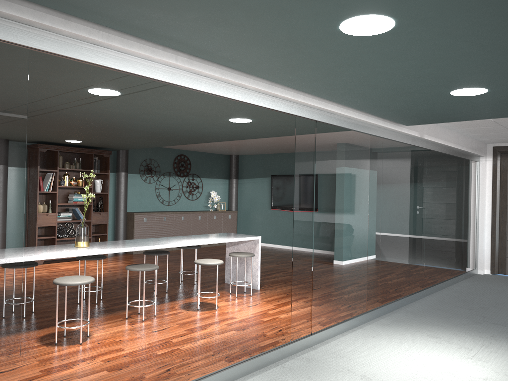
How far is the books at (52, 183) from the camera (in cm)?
751.4
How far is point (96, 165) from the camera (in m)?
8.120
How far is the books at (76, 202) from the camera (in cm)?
791.2
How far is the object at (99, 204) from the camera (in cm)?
819.6
